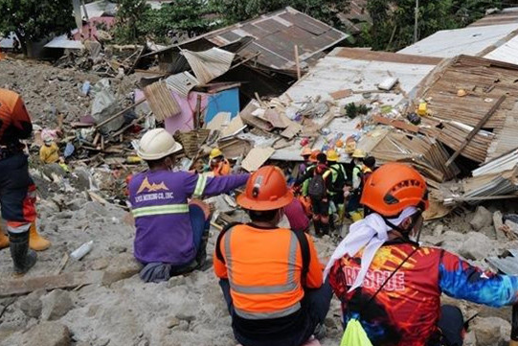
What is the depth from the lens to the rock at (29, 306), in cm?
439.5
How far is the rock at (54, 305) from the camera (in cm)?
428.5
